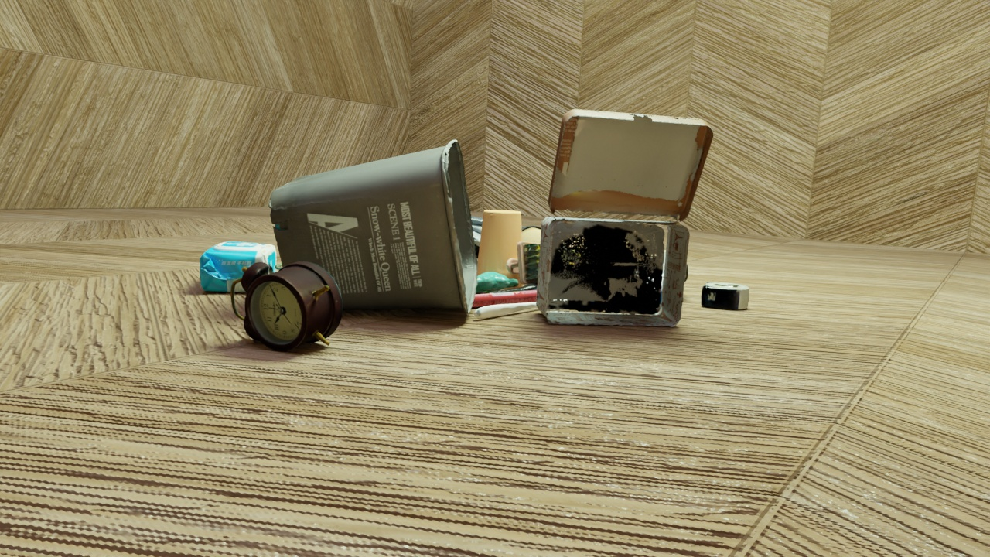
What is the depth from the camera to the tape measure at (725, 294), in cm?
104.8
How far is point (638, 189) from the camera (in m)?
0.816
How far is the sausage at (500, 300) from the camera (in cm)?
96.4
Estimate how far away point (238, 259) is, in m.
0.987
